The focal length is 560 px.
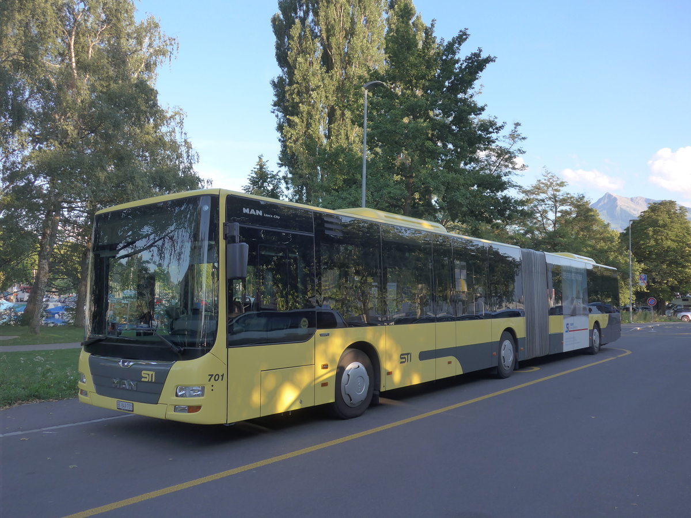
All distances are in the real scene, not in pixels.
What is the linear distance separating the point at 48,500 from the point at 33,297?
2783 cm

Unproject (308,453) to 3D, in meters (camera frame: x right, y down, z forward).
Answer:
(-0.41, 2.15, 6.16)

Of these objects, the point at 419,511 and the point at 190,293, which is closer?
the point at 419,511

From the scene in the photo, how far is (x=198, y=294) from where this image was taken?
6.16 metres

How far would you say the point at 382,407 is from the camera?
9008 millimetres

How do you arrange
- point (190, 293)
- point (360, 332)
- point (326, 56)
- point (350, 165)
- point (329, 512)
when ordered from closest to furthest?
point (329, 512), point (190, 293), point (360, 332), point (350, 165), point (326, 56)

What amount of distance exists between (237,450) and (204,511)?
189cm

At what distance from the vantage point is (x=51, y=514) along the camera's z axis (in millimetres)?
4395

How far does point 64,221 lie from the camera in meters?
27.9

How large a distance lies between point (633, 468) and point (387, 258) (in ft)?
14.9

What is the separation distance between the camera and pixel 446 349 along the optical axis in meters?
10.2

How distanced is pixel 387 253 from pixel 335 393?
247 centimetres

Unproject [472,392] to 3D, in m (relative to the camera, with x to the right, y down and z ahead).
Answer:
(2.39, 2.50, 10.45)

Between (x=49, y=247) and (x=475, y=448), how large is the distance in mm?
26412

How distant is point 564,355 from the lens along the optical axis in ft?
58.2

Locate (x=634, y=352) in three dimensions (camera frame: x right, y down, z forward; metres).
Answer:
(9.68, 3.14, 18.64)

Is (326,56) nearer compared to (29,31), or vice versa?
(29,31)

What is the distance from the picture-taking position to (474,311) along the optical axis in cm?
1131

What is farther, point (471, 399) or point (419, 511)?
point (471, 399)

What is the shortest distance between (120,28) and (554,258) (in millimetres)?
26196

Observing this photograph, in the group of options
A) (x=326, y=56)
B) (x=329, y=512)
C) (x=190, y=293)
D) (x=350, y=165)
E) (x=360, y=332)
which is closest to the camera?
(x=329, y=512)

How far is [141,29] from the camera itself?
32.2 m

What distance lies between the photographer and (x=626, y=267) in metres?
56.1
